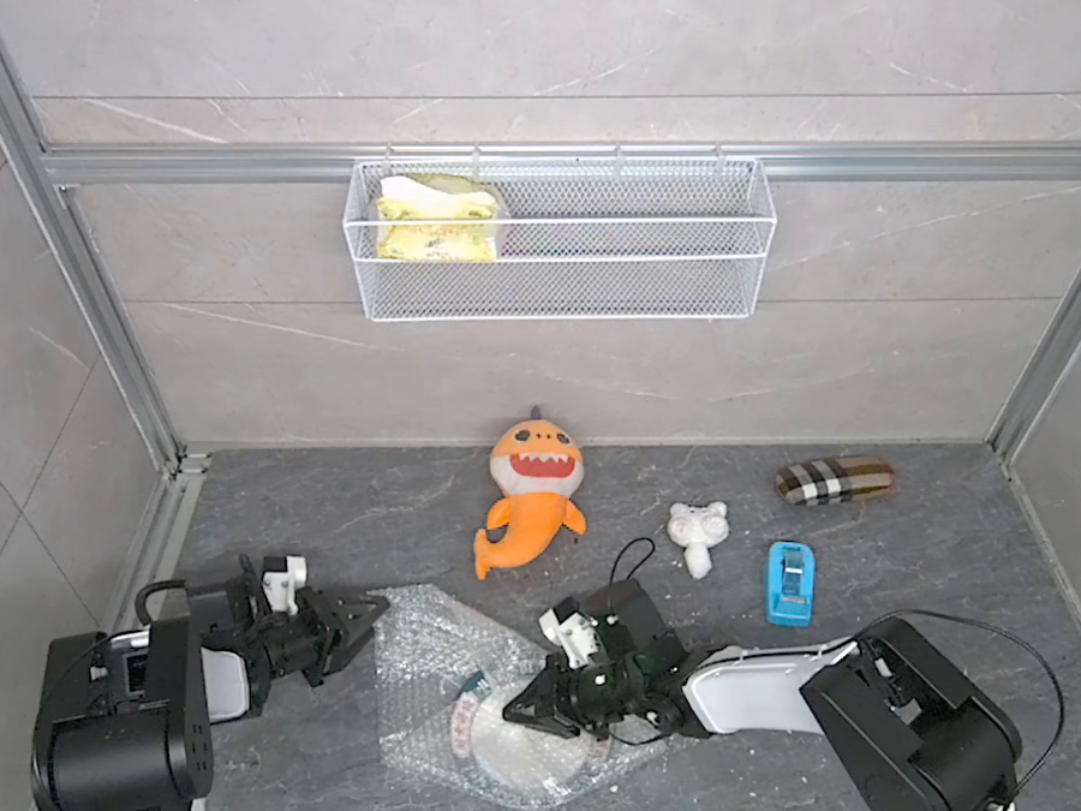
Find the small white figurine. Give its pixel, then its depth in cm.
(698, 530), 109.3 cm
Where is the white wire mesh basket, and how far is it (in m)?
(429, 242), 0.882 m
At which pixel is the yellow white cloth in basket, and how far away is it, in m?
(425, 218), 0.888 m
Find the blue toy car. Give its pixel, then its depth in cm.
(794, 578), 103.4 cm
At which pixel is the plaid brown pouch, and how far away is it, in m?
(832, 479), 1.143 m
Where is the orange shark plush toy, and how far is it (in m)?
(536, 461), 1.101 m
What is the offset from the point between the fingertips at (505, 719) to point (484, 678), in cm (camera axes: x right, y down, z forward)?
-2.3, -4.3, 0.8
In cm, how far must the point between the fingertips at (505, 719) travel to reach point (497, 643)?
8.2
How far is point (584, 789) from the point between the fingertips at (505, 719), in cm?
11.7
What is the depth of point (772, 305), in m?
1.077
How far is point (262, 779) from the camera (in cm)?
92.5
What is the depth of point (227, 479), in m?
1.200
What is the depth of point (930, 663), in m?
0.588
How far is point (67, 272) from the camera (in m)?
1.010
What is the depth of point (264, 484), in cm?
119.1
